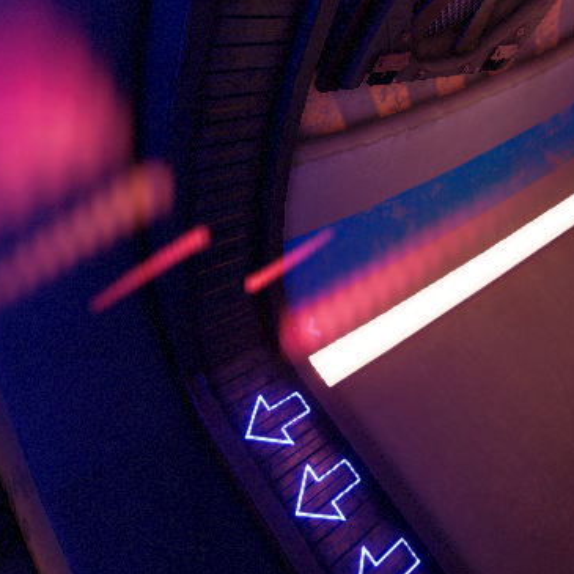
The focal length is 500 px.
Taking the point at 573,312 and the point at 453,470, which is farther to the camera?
the point at 573,312

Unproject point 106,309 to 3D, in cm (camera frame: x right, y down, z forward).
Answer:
(-285, 34, 761)

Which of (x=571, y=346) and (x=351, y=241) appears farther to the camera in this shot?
(x=571, y=346)

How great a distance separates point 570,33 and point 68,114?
553 inches

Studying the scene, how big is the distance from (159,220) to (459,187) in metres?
9.19

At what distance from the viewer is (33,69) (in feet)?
17.7

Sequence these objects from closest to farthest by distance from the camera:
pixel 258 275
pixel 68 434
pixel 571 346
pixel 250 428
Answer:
pixel 68 434, pixel 250 428, pixel 258 275, pixel 571 346

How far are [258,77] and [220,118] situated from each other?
811 millimetres

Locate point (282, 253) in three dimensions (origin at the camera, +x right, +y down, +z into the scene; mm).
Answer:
(-128, -626, 9336)

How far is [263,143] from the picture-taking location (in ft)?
26.7

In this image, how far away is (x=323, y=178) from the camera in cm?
994

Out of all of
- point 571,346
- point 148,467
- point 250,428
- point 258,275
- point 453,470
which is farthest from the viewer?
point 571,346

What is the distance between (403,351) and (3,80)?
31.0 ft

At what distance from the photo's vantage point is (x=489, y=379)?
1212 centimetres

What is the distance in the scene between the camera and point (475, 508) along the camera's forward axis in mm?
10212

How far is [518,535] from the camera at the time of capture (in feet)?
33.6

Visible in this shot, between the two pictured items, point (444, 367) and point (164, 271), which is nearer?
point (164, 271)

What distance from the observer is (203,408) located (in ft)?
27.0

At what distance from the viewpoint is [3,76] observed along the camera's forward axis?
522 centimetres

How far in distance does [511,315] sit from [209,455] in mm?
8832

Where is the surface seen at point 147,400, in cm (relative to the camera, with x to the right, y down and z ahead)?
(-228, 181, 799)

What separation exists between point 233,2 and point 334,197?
198 inches

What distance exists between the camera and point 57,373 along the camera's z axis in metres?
7.15
